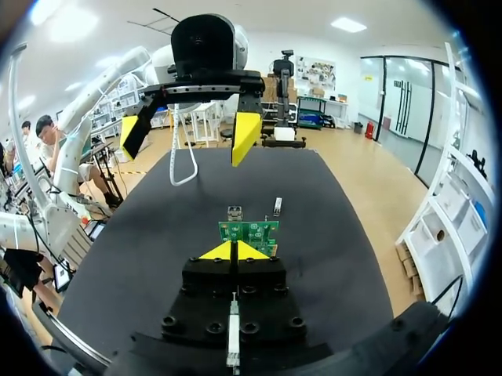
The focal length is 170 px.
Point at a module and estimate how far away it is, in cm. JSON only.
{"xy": [255, 234], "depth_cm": 17.9}
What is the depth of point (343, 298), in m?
0.19
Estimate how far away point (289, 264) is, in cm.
26.6
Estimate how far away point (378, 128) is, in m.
2.87
